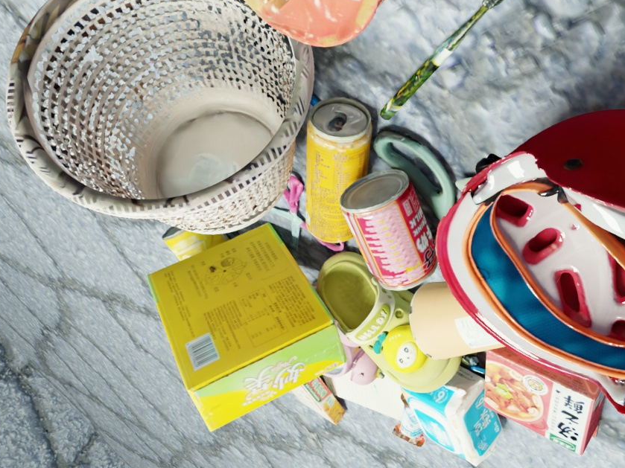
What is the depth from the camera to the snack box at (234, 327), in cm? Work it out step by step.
Edges: (205, 249), (279, 397)
Physical size across the view ≈ 18.3 cm
Size in the image = sqrt((279 - 205)^2 + (397 - 249)^2) = 165 px
Focal length ≈ 680 px
Depth = focal length * physical size / size in the image = 680 * 18.3 / 165 = 75.4 cm
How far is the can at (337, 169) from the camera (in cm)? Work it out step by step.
Edges: (339, 97), (335, 244)
Physical size across the view ≈ 14.0 cm
Size in the image = sqrt((339 - 335)^2 + (244 - 97)^2) = 147 px
Depth = focal length * physical size / size in the image = 680 * 14.0 / 147 = 64.8 cm
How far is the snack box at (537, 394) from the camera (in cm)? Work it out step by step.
Edges: (485, 368), (598, 425)
Physical size across the view ≈ 12.8 cm
Size in the image = sqrt((598 - 485)^2 + (425 - 368)^2) = 127 px
Depth = focal length * physical size / size in the image = 680 * 12.8 / 127 = 68.5 cm
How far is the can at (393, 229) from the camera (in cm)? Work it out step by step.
Edges: (366, 175), (416, 286)
Physical size across the view ≈ 11.0 cm
Size in the image = sqrt((416 - 366)^2 + (286 - 175)^2) = 122 px
Depth = focal length * physical size / size in the image = 680 * 11.0 / 122 = 61.3 cm
